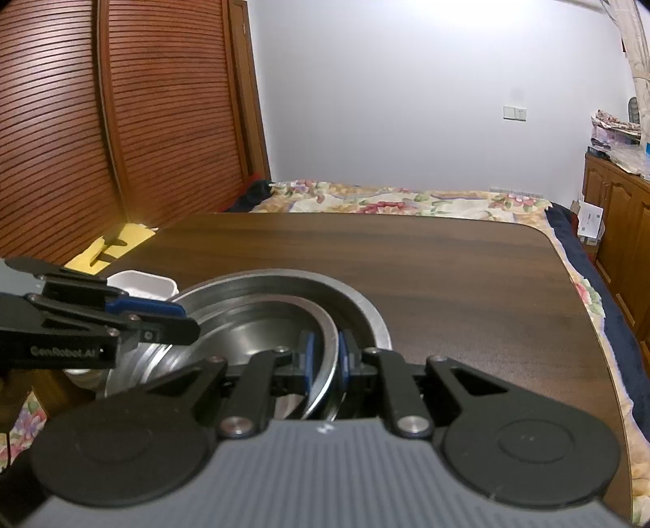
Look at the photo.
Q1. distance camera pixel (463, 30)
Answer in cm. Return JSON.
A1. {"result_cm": 131.6}

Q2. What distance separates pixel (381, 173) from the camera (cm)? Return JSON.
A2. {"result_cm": 205.0}

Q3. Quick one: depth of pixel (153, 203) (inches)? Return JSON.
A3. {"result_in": 36.8}

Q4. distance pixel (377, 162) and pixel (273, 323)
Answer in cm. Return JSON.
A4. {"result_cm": 202.5}

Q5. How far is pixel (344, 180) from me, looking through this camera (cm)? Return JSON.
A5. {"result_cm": 218.7}

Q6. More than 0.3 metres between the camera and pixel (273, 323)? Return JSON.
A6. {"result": false}

